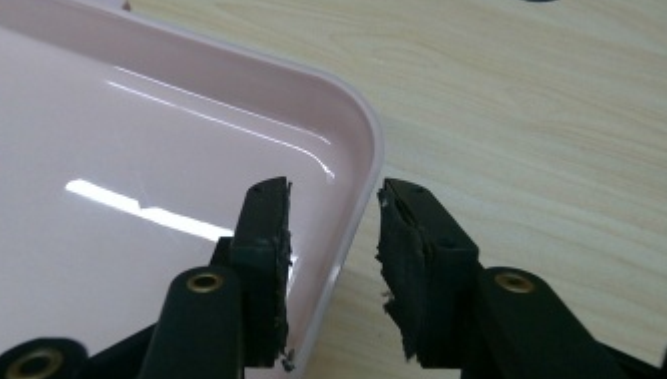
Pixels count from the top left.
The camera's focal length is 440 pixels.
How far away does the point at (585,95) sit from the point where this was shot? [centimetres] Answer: 24.3 cm
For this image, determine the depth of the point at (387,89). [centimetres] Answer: 24.2 cm
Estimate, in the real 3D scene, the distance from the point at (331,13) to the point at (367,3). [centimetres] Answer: 2.2 cm
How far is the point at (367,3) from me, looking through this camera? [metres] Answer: 0.259 m
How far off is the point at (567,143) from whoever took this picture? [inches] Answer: 9.2 in
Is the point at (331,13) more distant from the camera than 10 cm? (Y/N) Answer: Y
